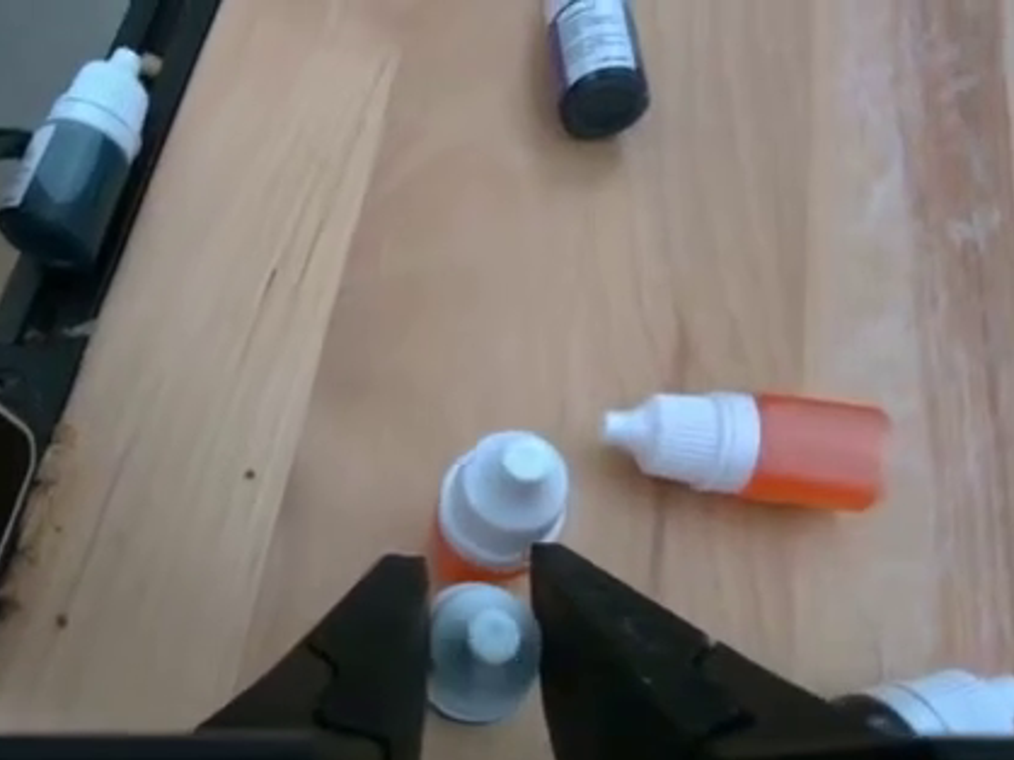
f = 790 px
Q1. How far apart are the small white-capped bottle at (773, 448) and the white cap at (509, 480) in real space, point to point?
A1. 2.3 in

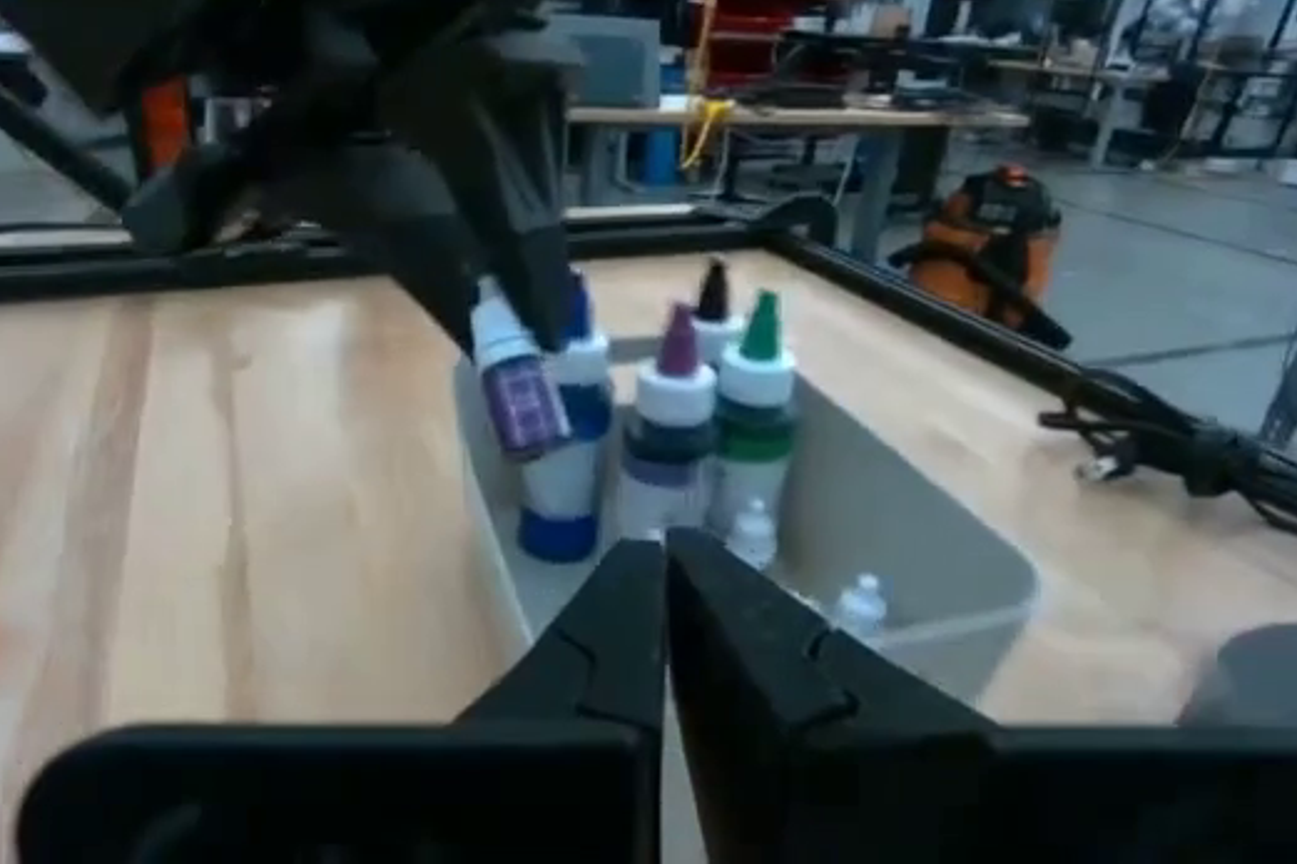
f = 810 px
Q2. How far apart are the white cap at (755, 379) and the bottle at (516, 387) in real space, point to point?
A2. 4.4 in

